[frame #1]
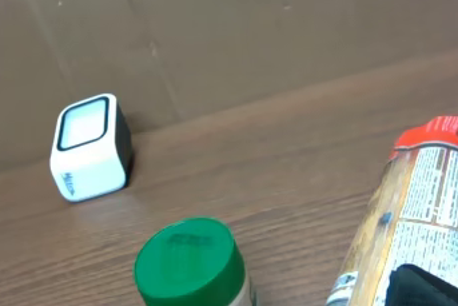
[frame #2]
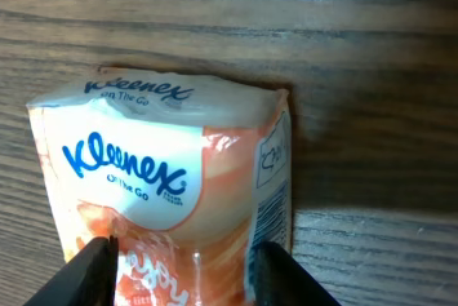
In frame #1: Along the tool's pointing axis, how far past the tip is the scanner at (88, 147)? 39.3 centimetres
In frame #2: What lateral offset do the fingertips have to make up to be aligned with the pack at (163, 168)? 0.4 centimetres left
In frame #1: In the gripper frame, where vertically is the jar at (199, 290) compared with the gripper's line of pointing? 10.8 centimetres down
